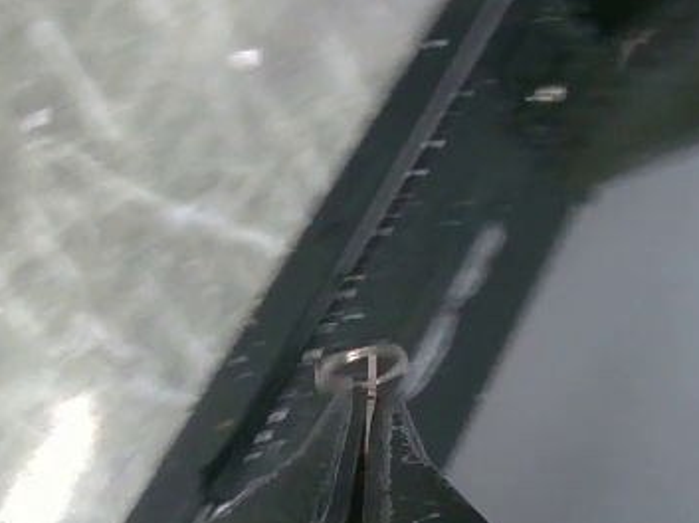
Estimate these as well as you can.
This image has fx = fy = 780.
[request] please estimate depth for pixel <616, 418>
I need it in millimetres. Digits only.
[reply] 534
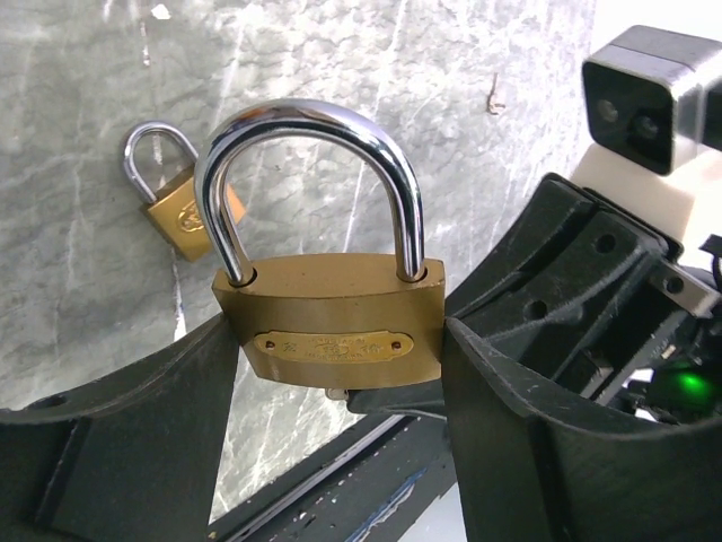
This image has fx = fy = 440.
[request] please estimate depth for pixel <201, 471>
I need it in millimetres. Digits only.
[reply] 108
